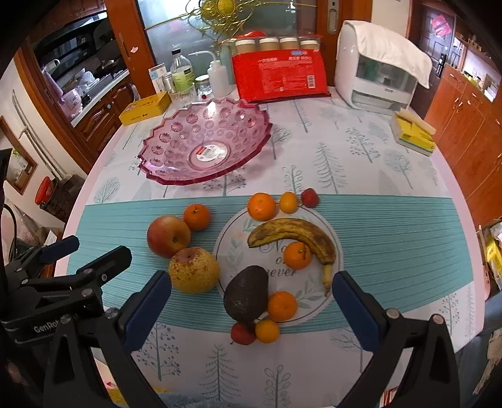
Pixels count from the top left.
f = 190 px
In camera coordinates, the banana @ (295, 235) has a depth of 27.5 cm.
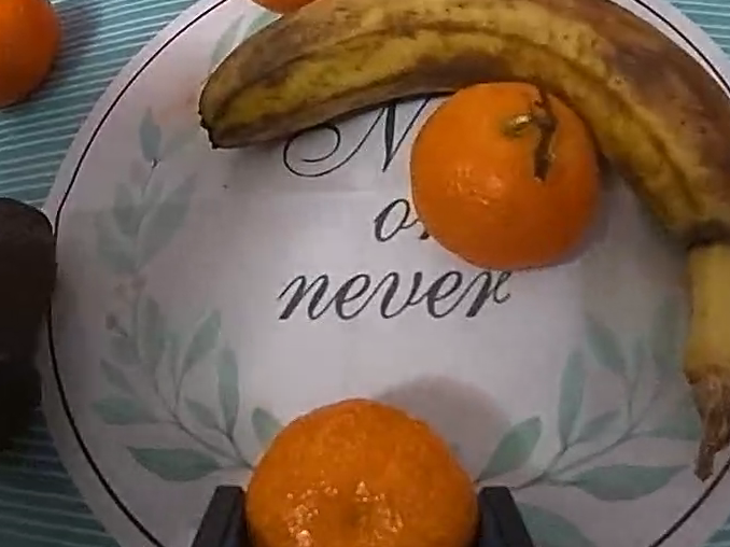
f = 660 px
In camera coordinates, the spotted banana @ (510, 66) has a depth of 13.5 cm.
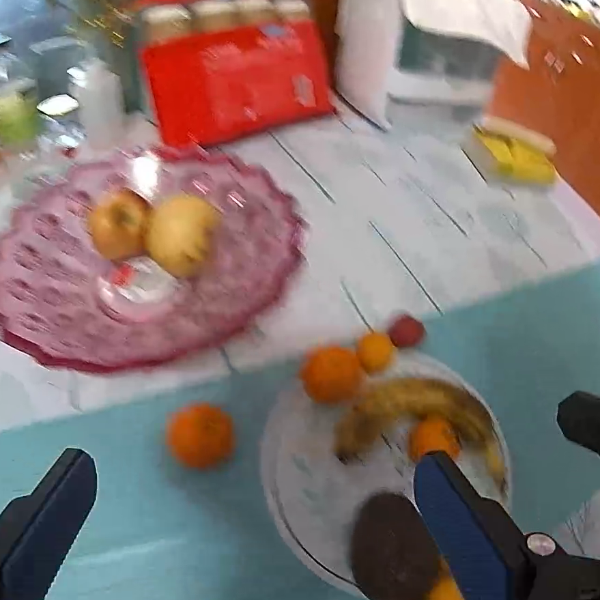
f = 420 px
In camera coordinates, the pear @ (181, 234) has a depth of 34.0 cm.
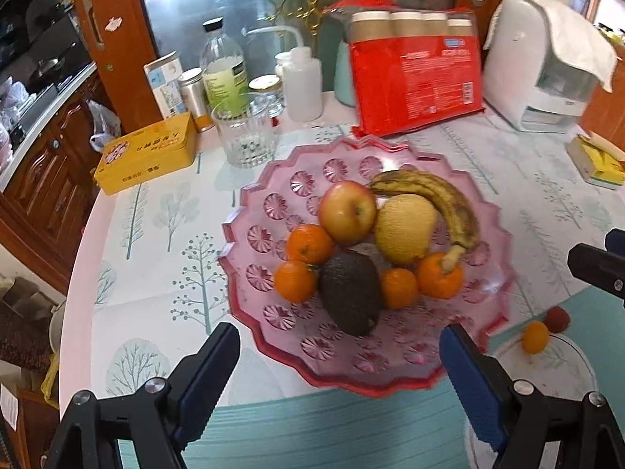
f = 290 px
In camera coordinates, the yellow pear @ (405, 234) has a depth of 26.2 cm.
